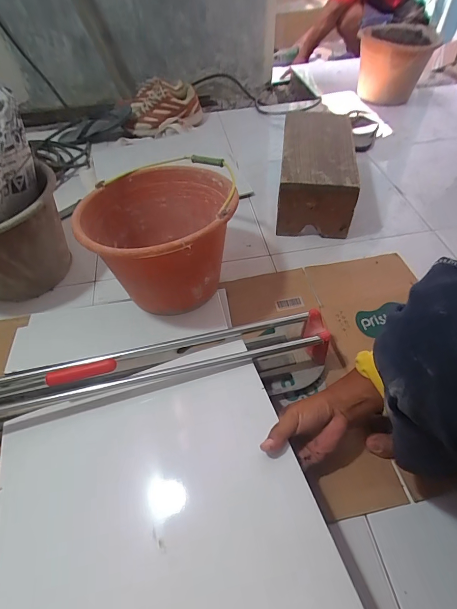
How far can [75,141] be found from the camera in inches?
45.96

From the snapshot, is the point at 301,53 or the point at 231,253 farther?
the point at 301,53

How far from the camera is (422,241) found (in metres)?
0.82

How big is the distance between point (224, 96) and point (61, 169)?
33.49 inches

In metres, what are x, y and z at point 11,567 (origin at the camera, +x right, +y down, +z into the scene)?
(-0.283, 0.343, 0.444)

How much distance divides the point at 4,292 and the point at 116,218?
28.4cm

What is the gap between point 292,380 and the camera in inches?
23.42

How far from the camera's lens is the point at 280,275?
2.451 feet

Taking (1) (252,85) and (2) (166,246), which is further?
(1) (252,85)

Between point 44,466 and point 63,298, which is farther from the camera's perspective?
point 63,298

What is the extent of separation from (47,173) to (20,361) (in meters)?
0.40

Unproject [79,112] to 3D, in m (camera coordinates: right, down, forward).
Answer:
(-0.552, -0.712, 1.268)

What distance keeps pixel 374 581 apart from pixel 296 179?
26.98 inches

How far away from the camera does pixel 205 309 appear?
703mm

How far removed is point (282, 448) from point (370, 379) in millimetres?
153

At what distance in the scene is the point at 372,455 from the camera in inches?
20.25

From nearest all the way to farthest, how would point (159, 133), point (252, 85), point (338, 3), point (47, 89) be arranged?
point (159, 133) → point (47, 89) → point (252, 85) → point (338, 3)

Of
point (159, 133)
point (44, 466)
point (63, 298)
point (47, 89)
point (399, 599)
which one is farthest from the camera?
point (47, 89)

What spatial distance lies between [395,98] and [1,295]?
4.713 ft

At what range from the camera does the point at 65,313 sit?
69.1cm

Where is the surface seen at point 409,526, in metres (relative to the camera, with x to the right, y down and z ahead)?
(0.248, 0.303, 0.467)

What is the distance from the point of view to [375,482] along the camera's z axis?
49.6 cm

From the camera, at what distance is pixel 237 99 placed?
1476mm
